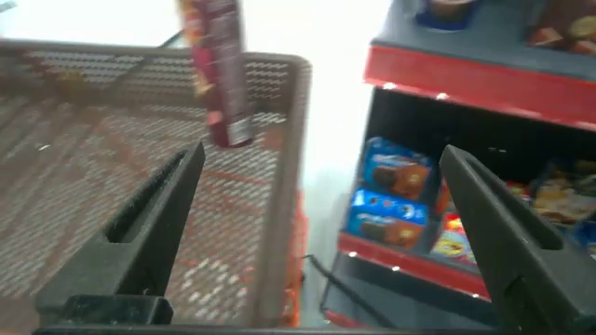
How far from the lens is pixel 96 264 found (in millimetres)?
71

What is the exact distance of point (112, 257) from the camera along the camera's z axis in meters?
0.073

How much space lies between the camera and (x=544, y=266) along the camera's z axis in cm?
7.3

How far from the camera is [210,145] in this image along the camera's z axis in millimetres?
402

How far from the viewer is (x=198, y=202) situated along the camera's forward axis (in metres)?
0.346

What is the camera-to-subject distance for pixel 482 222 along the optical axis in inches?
3.87

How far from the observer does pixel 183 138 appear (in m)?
0.414

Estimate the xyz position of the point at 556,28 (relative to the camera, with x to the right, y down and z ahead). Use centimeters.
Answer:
(25.8, -14.3, 30.0)

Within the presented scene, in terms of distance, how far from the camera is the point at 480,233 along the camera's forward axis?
0.324ft

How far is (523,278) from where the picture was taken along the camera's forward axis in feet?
0.259
